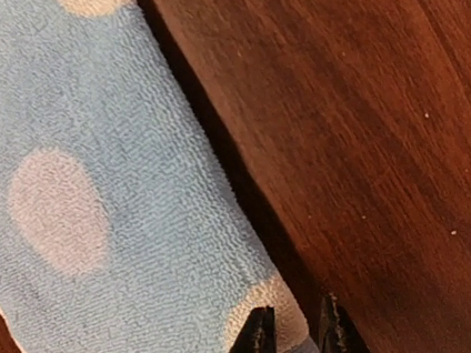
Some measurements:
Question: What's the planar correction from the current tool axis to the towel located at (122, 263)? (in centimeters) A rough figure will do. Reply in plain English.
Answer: The sideways and vertical offset from the gripper's axis to the towel located at (122, 263) is 6 cm left and 0 cm up.

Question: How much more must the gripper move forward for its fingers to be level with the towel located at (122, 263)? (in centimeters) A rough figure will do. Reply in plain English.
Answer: Counting only the direction the gripper points, the towel located at (122, 263) is ahead of the jaw tips by 2 cm.

